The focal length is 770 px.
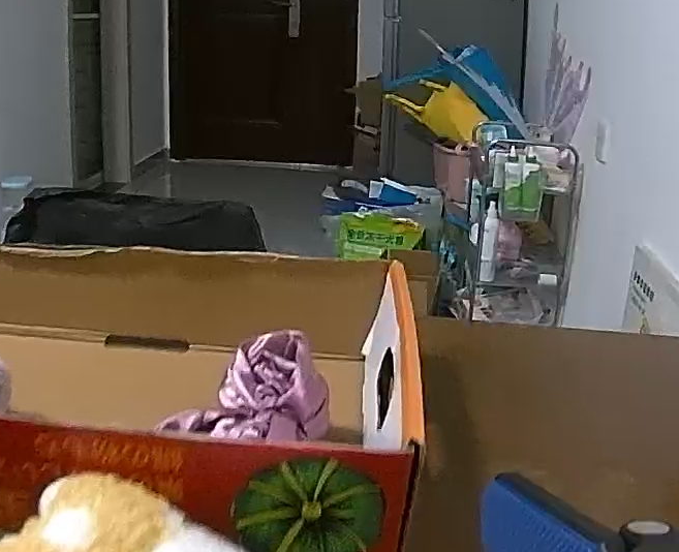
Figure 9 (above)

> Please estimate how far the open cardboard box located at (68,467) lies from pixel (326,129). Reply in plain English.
Roughly 4.68 m in a straight line.
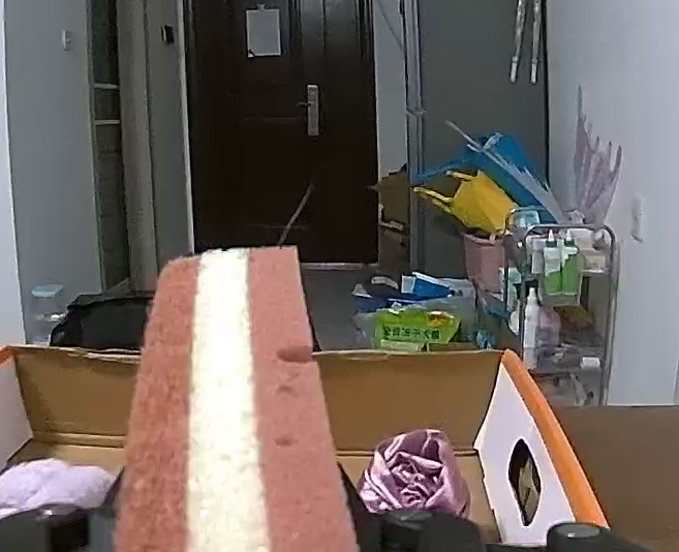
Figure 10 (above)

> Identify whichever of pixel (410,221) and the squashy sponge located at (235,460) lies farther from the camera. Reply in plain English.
Pixel (410,221), it's more distant.
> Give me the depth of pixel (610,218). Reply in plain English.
Looks like 2.02 m.
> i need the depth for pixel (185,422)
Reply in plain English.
Around 0.11 m.
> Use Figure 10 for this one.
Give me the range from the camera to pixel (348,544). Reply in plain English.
Pixel (348,544) sits about 0.09 m away.
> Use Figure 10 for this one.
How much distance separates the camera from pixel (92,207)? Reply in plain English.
The depth is 3.48 m.
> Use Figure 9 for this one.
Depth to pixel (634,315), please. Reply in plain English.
1.39 m.
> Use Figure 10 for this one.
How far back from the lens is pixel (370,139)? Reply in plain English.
I'd estimate 4.79 m.
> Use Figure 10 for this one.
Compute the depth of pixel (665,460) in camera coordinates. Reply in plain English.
0.47 m, roughly.
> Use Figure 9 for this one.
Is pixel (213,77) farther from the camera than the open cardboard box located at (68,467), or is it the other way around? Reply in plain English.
Pixel (213,77), it's more distant.
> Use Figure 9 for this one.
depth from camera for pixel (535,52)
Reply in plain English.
Looks like 2.65 m.
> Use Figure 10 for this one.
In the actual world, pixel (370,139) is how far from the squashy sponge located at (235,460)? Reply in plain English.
Looks like 4.77 m.
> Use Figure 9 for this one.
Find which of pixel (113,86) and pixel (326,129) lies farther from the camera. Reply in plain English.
Pixel (326,129) is further.
